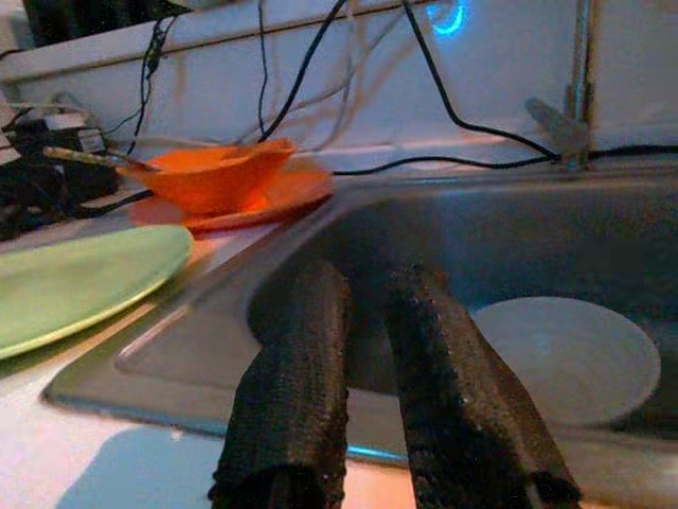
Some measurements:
Of the point at <54, 420> and the point at <131, 140>, the one sitting further away is the point at <131, 140>.
The Euclidean distance from the point at <613, 28> to the point at <54, 420> measures five hundred seventy-two millimetres.
The distance between the lens and the point at <519, 86> is four hundred ninety-one millimetres.
